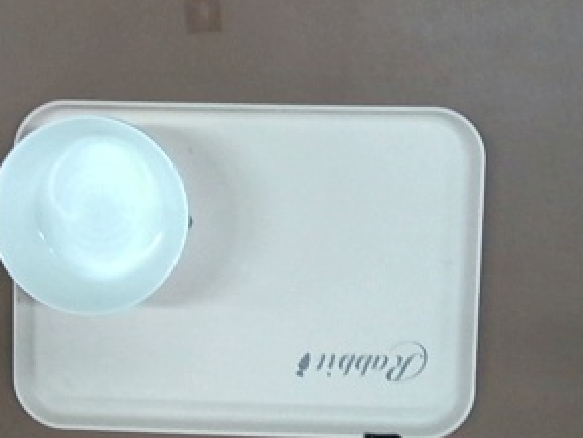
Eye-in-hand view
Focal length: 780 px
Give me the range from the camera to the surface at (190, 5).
approximately 497 mm

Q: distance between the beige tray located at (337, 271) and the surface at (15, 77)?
approximately 249 mm

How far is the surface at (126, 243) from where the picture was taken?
approximately 498 mm

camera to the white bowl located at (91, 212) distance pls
approximately 493 mm

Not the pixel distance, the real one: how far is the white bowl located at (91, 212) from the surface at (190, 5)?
approximately 149 mm

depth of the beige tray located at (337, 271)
approximately 530 mm

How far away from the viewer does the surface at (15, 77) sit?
approximately 492 mm

